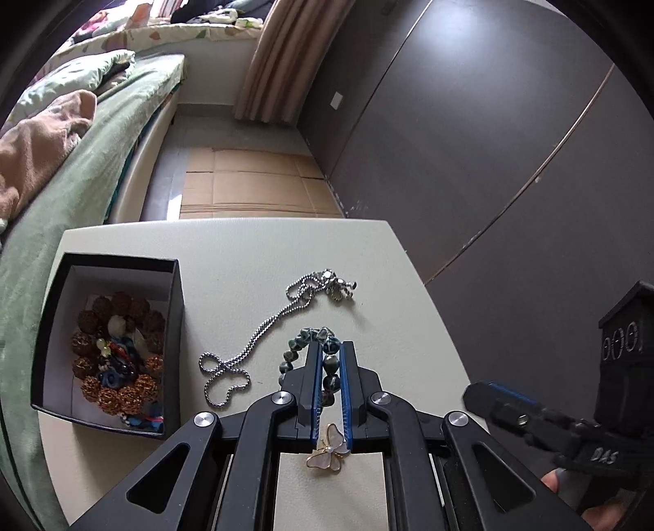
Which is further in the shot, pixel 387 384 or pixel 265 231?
pixel 265 231

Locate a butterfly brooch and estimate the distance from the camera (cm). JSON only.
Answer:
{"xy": [329, 454], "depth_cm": 16.2}

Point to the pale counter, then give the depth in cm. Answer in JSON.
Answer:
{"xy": [229, 253], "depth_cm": 23.3}

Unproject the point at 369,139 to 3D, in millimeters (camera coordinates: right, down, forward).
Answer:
(161, -572, 869)

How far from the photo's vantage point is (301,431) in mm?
68

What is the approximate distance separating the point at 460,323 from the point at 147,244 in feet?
2.283

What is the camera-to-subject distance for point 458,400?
0.230 m

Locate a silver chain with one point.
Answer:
[262,335]

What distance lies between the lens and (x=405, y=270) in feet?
1.028

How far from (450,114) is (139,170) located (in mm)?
896

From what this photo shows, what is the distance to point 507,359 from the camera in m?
0.484

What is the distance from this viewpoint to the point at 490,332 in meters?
0.532

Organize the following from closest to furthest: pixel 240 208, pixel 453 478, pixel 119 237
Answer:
pixel 453 478 → pixel 119 237 → pixel 240 208

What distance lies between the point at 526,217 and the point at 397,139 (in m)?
0.518

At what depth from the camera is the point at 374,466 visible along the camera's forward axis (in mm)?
168

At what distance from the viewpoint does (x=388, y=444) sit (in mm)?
66

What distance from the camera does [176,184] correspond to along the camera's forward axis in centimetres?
82.1

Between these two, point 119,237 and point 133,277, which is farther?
point 119,237

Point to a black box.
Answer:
[108,347]

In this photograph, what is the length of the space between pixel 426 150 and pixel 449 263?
1.169 ft

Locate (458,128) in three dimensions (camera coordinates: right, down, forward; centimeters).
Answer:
(36.2, -43.5, 53.4)
